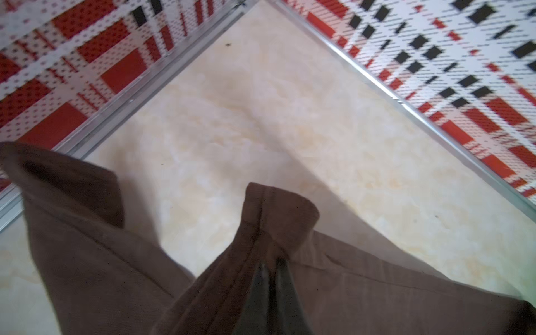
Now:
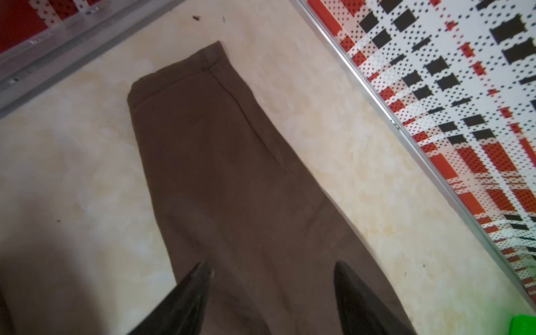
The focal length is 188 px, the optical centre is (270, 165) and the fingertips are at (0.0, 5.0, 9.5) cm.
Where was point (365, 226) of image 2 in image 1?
[368, 179]
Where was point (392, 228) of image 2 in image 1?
[397, 181]
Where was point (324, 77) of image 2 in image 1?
[323, 69]
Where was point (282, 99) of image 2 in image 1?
[290, 88]
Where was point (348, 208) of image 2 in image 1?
[350, 163]
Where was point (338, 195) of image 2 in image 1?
[341, 153]
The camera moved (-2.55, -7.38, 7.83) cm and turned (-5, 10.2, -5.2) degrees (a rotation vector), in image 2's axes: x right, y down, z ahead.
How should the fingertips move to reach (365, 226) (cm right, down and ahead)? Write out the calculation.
Match in image 1: (368, 179)
Lens distortion: small
Corrected for the turn = (368, 179) rotated by (5, -10.2, 5.2) degrees = (328, 169)
Disparity in y = 169 - 226 = -57 px
Pixels from centre = 169 - 165 = 4 px
Depth = (focal length * move down - pixels from centre * move ahead) / disparity = (188 * (-7.38) - 4 * 7.83) / (-57) = (-1387.44 - 31.32) / (-57) = -1418.76 / (-57) = 24.9 cm
Right of the camera ≈ 12.5 cm
Down from the camera ≈ 7.6 cm
Offset = (right, down, depth) - fingertips = (12.5, 7.6, 24.9) - (0.0, 5.0, 9.5) = (12.5, 2.6, 15.4) cm
Between the fingers? no
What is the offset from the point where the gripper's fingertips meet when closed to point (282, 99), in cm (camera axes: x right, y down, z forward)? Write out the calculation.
Match in image 1: (290, 88)
Lens distortion: small, but non-square pixels can throw off triangulation
Depth by eye ≈ 23.1 cm
Right of the camera ≈ 1.5 cm
Down from the camera ≈ -7.6 cm
Offset = (right, down, depth) - fingertips = (1.5, -7.6, 23.1) - (0.0, 5.0, 9.5) = (1.5, -12.6, 13.6) cm
Between the fingers? no
